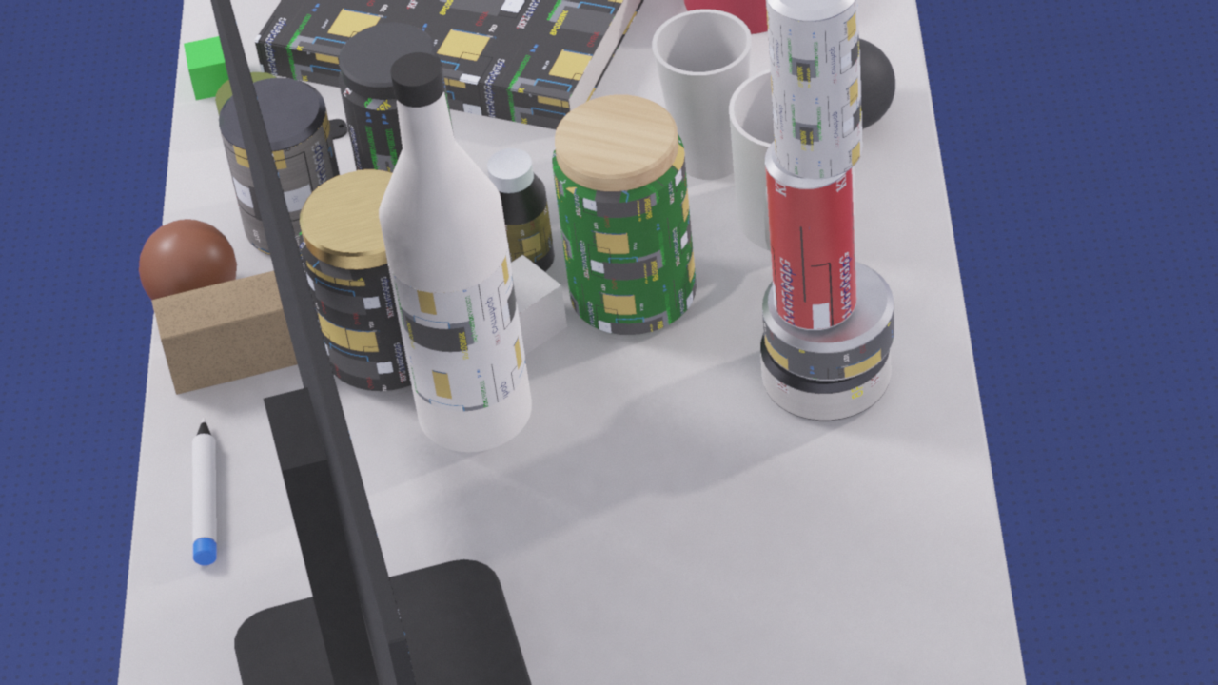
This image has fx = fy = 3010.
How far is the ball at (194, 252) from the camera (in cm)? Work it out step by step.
True span ≈ 6.3 cm
Edges: (139, 266), (230, 244)
Span in pixels = √((230 − 139)² + (266 − 244)²) = 94 px
Distance = focal length × true span / span in pixels = 3010 × 6.3 / 94 = 201.7 cm
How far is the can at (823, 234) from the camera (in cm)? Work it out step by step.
True span ≈ 5.3 cm
Edges: (769, 236), (854, 233)
Span in pixels = √((854 − 769)² + (236 − 233)²) = 85 px
Distance = focal length × true span / span in pixels = 3010 × 5.3 / 85 = 187.7 cm
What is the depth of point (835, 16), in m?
1.728
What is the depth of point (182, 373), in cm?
201.2
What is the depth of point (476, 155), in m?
2.164
